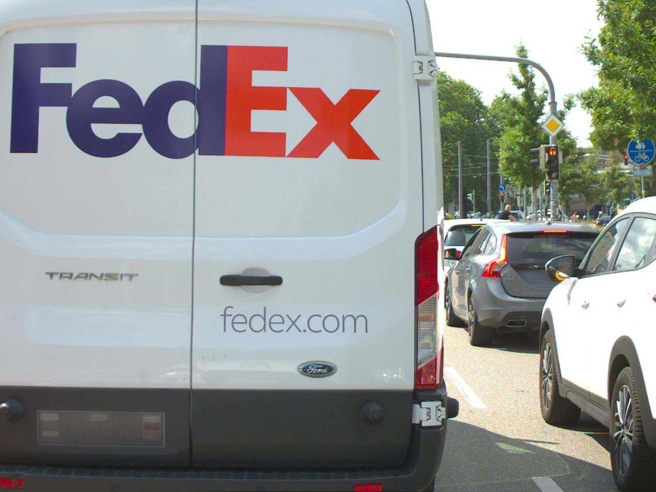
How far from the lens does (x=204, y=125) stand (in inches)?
210

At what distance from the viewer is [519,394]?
1221 cm

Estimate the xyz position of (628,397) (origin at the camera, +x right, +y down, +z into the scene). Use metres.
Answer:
(1.69, 0.84, 7.93)

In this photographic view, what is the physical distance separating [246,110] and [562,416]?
5.41 m

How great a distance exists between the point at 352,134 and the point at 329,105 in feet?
0.47

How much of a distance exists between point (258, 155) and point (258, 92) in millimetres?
238

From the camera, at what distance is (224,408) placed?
5255mm

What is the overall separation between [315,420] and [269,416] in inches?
6.8

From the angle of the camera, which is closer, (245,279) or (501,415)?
(245,279)

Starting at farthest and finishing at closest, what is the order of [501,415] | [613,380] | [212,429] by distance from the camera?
[501,415]
[613,380]
[212,429]

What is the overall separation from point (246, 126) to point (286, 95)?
0.65ft

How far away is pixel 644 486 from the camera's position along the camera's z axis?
24.4 ft

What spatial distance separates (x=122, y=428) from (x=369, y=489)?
967 millimetres

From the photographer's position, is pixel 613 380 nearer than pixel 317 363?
No

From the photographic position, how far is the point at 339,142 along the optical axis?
539cm

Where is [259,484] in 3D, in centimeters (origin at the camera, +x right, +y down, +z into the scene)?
(-26, 89, 529)

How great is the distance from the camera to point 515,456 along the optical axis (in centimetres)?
902

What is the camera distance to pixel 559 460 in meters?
8.97

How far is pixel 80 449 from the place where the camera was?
17.6 feet

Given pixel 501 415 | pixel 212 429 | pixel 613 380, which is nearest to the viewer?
pixel 212 429

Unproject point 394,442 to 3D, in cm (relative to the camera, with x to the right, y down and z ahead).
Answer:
(25, 73, 525)

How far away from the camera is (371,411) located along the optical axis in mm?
5299
